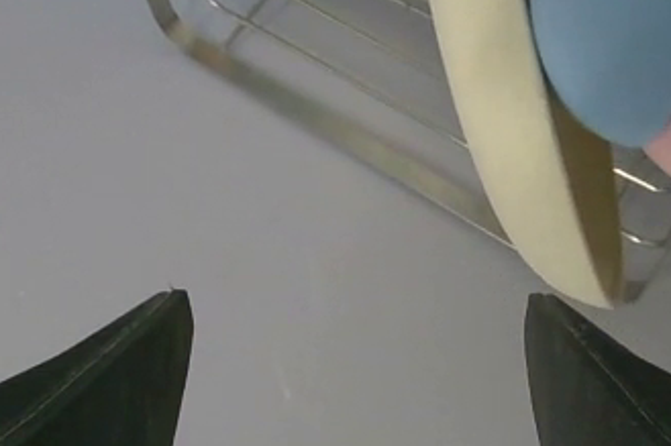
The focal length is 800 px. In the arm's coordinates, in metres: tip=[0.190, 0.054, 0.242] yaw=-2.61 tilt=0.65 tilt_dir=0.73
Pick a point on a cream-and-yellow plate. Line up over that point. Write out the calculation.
Cream-and-yellow plate: pixel (545, 172)
Spot straight below the gripper: (546, 79)
Error right in the image ≈ 0.007 m
Error up in the image ≈ -0.025 m
Image right, in the arm's axes = (cos(yaw), sin(yaw)) = (cos(-2.61), sin(-2.61)) = (-0.862, -0.507)
Image up, in the arm's axes = (-sin(yaw), cos(yaw)) = (0.507, -0.862)
Move = error right × image right + error up × image up = 0.007 × (-0.862, -0.507) + (-0.025) × (0.507, -0.862) = (-0.019, 0.018) m
New position = tip + move = (0.190, 0.054) + (-0.019, 0.018) = (0.171, 0.072) m
Distance to move = √((-0.019)² + 0.018²) = 0.026 m
Lined up already (within 0.02 m)? 0.026 ≥ 0.02, so no
